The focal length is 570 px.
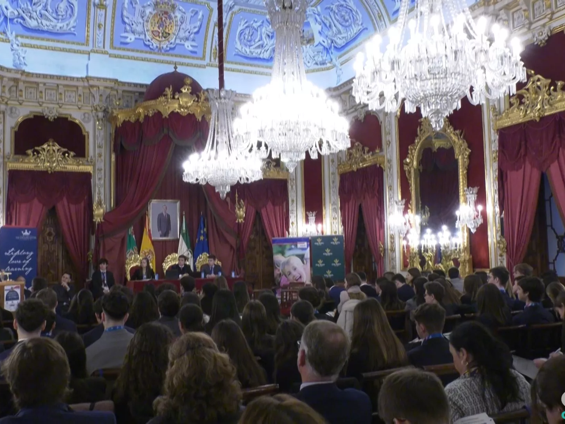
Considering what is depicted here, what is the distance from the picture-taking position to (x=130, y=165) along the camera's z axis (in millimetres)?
13688

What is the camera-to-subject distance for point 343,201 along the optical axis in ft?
47.7

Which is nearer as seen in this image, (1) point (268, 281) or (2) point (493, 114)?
(2) point (493, 114)

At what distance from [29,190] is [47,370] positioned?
1176 cm

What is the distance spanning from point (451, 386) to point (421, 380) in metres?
0.81

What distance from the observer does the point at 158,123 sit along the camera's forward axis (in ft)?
43.6

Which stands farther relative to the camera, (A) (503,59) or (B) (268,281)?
(B) (268,281)

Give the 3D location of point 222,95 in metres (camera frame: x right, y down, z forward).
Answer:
(-0.93, -1.78, 8.70)

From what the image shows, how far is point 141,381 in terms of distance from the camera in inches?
113

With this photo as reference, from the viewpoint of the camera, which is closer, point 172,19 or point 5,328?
point 5,328

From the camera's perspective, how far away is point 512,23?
32.6 ft

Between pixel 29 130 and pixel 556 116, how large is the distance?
1109cm

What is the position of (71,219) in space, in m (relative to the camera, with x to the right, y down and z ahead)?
(-4.95, 0.18, 13.25)

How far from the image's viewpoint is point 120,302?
13.0 ft

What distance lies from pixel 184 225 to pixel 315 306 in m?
8.65

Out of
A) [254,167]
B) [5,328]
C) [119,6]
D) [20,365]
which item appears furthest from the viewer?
[119,6]

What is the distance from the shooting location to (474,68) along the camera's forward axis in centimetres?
596

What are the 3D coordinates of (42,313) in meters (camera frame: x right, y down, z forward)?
(-1.64, 0.69, 3.85)

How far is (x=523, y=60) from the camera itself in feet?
31.8

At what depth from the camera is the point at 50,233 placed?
44.3 feet

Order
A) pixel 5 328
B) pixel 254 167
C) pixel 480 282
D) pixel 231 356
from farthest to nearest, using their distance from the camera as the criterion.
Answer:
pixel 254 167 → pixel 480 282 → pixel 5 328 → pixel 231 356

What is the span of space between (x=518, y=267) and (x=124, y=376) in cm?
560

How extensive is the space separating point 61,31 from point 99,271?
19.3 ft
